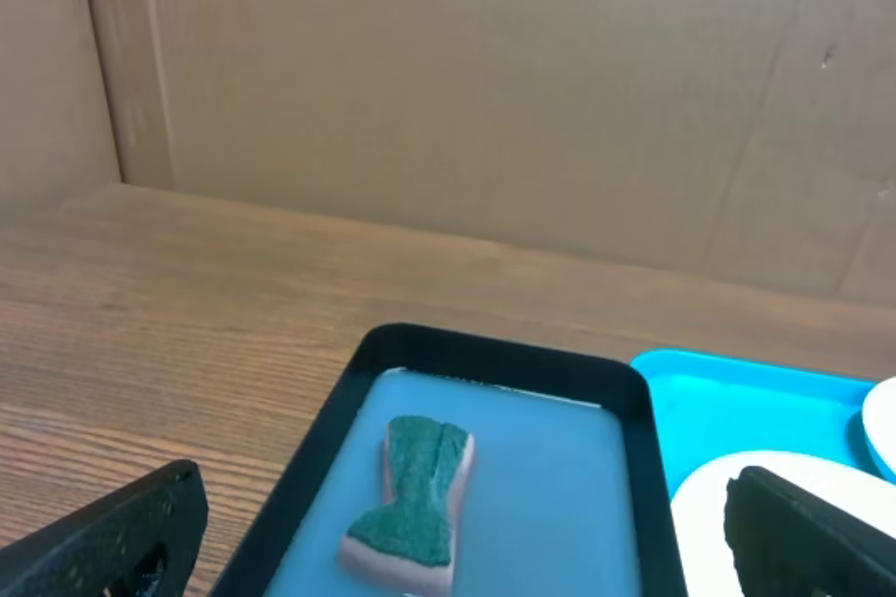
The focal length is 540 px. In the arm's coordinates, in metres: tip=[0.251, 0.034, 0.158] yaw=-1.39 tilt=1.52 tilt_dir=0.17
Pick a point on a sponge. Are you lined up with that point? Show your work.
Sponge: at (413, 501)
Where the gripper would land if lowered vertically: below the image
Gap right in the image ≈ -0.010 m
Gap up in the image ≈ 0.115 m
Image right, in the arm's axes = (cos(yaw), sin(yaw)) = (cos(-1.39), sin(-1.39)) = (0.180, -0.984)
Image up, in the arm's axes = (-sin(yaw), cos(yaw)) = (0.984, 0.180)
Move = gap right × image right + gap up × image up = -0.010 × (0.180, -0.984) + 0.115 × (0.984, 0.180) = (0.111, 0.031) m
Target = tip + move = (0.251, 0.034) + (0.111, 0.031) = (0.362, 0.065) m
Distance to move = √(0.111² + 0.031²) = 0.115 m
Lined up (within 0.02 m)? 0.115 ≥ 0.02, so no
